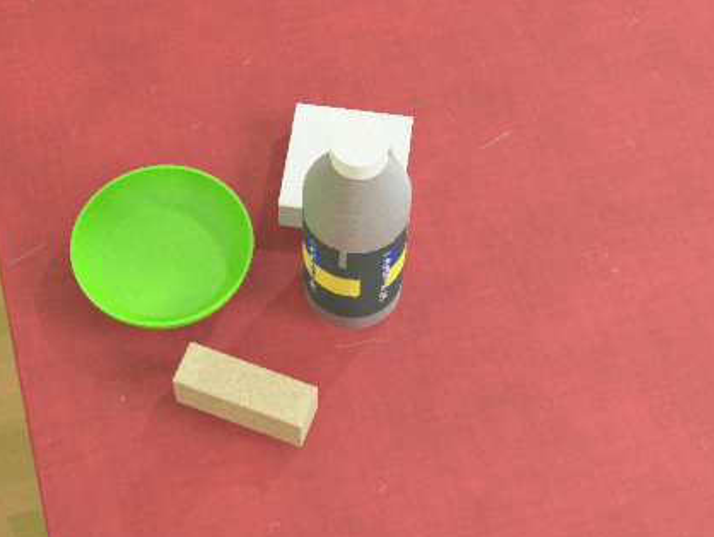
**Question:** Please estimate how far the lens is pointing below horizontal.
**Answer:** 62 degrees

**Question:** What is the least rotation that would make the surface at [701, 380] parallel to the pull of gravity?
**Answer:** 90 degrees

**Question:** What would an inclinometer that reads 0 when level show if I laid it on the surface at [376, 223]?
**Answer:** 63 degrees

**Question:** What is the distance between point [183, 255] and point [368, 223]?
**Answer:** 6.4 inches

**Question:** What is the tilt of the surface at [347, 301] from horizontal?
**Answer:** 90 degrees

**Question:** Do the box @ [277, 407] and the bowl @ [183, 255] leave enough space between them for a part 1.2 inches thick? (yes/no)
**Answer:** no

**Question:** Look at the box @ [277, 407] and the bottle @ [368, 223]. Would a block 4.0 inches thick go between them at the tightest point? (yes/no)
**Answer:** no

